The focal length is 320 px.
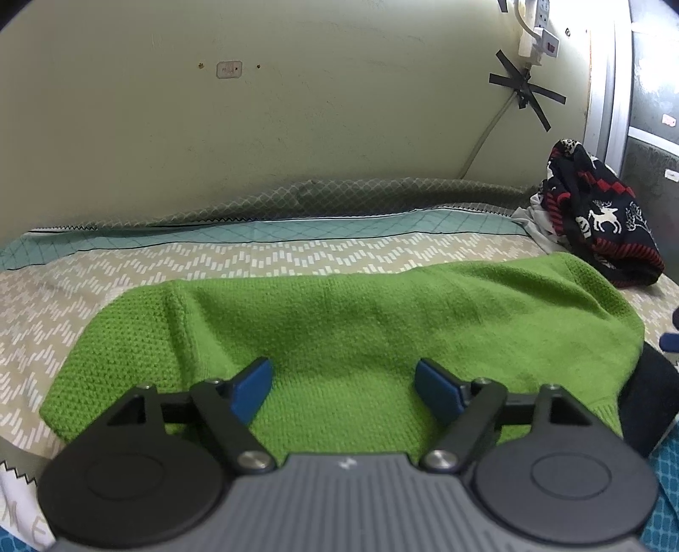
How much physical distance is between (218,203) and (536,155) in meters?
0.603

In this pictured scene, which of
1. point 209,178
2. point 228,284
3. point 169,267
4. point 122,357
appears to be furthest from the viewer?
point 209,178

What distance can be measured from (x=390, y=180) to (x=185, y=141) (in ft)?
0.987

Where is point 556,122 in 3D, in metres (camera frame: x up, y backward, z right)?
(0.361, -0.493, 0.447)

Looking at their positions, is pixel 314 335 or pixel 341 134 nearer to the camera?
pixel 314 335

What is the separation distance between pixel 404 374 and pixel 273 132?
0.371m

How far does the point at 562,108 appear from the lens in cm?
47.8

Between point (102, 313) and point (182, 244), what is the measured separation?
218 mm

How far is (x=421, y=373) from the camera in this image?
0.468 feet

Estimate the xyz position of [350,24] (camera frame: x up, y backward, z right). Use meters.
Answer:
(0.374, -0.325, 0.004)

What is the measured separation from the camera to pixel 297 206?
43.3 cm

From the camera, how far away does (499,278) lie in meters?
0.213

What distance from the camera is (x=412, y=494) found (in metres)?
0.050

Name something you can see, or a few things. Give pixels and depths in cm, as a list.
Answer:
- green sweater (361, 322): 16.9 cm

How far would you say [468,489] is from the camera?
50mm

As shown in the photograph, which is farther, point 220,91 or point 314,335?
point 220,91

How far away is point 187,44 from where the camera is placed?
0.912ft

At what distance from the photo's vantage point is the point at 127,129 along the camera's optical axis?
310mm
